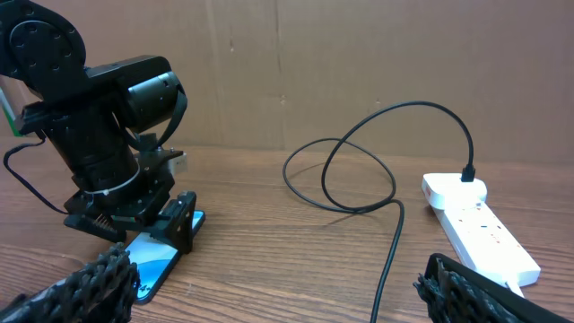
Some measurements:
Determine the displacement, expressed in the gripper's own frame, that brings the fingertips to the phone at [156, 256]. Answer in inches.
Go 6 inches to the left, 7 inches down and 8 inches forward.
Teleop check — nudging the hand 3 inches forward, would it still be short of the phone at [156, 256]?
Yes
